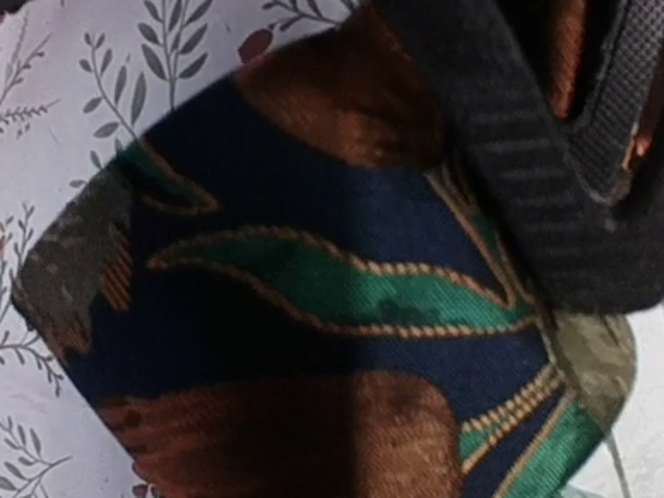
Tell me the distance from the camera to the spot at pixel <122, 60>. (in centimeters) From the viewpoint of this photo, the spot at pixel <122, 60> is 14.3cm away.
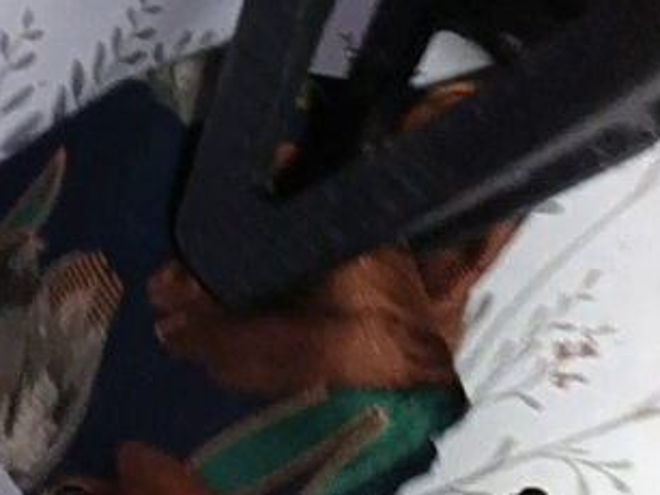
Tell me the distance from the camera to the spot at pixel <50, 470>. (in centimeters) From the viewpoint of this photo, the spot at pixel <50, 470> is 9.6cm away.
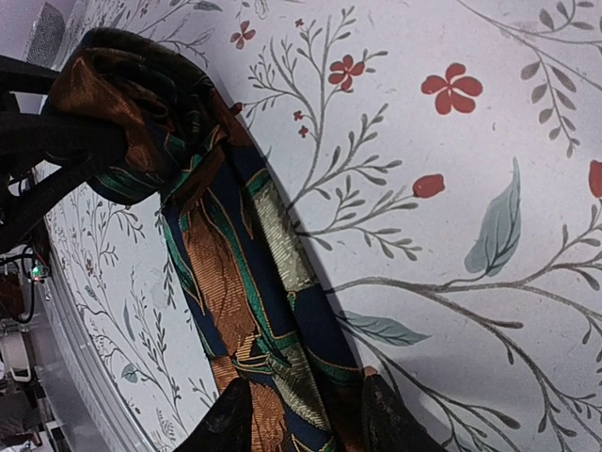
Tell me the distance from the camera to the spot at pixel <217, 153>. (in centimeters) From the viewpoint of this photo, the spot at pixel <217, 153> is 11.9cm away.
